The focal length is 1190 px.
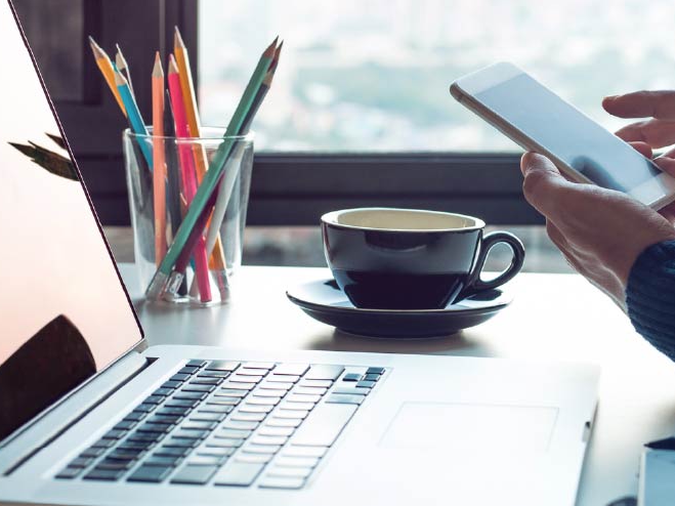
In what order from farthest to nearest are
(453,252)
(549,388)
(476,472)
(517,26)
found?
(517,26) → (453,252) → (549,388) → (476,472)

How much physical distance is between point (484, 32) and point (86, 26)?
0.45 metres

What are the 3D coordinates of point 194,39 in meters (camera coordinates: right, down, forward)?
(-0.17, -0.25, 1.42)

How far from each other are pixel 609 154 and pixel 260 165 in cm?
67

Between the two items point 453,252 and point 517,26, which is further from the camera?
point 517,26

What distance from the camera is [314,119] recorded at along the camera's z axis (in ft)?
4.73

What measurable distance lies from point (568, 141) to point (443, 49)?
0.62m

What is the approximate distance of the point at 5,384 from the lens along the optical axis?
59 centimetres

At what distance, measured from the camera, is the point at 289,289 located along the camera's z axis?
0.89 metres

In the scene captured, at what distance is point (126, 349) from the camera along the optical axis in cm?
73

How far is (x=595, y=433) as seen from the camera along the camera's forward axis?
1.95 ft

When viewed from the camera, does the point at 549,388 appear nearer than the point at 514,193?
Yes

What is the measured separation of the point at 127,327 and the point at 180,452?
24 cm

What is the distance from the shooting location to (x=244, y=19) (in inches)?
56.2

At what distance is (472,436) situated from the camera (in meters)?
0.56

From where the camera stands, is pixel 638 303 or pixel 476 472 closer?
pixel 476 472

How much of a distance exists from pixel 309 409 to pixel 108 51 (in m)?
0.87

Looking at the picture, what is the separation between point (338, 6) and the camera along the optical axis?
4.63 ft

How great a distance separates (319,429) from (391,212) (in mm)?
369

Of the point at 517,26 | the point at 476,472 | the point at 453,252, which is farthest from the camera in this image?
the point at 517,26

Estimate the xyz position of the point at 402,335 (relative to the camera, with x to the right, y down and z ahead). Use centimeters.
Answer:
(4, 6, 81)

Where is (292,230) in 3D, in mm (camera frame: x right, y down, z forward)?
(-53, -26, 1442)

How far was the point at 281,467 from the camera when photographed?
51 centimetres
